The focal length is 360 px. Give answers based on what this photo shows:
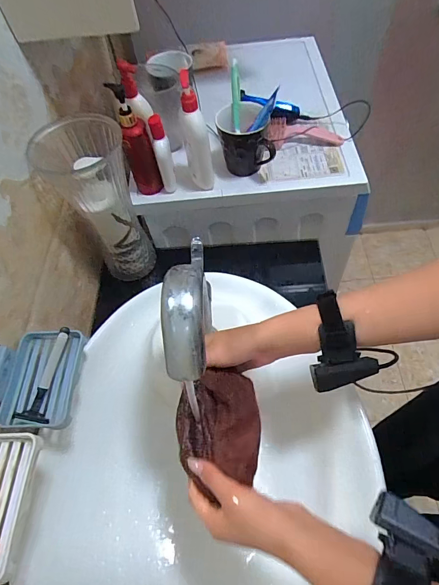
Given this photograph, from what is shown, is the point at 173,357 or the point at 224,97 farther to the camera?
the point at 224,97

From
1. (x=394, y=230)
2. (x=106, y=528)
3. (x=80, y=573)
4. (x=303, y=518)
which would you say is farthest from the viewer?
(x=394, y=230)

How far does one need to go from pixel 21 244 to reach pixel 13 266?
1.48 inches

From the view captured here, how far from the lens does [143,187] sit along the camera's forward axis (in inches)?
27.95

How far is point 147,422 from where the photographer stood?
557 mm

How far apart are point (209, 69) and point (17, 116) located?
0.569 meters

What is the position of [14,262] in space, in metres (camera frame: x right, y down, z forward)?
(-0.281, -0.040, 0.498)

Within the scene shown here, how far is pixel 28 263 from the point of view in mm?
528

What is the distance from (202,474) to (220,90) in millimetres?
884

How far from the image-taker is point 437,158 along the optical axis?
1446mm

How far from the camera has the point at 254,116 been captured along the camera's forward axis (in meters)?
0.683

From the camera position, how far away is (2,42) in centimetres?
50.8

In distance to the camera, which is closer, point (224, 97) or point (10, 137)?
point (10, 137)

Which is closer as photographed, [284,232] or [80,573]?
[80,573]

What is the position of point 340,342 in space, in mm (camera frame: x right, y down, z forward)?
(123, 51, 356)

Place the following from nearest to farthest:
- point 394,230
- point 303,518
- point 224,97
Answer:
point 303,518, point 224,97, point 394,230

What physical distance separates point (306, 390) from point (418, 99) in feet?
4.072

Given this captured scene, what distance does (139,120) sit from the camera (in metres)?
0.617

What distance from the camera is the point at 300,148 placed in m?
0.748

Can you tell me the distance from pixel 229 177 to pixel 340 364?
1.583ft

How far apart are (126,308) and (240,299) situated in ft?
0.584

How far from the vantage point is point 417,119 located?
52.26 inches

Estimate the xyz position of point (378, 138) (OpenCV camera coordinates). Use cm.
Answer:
(60.5, -58.4, 135.3)
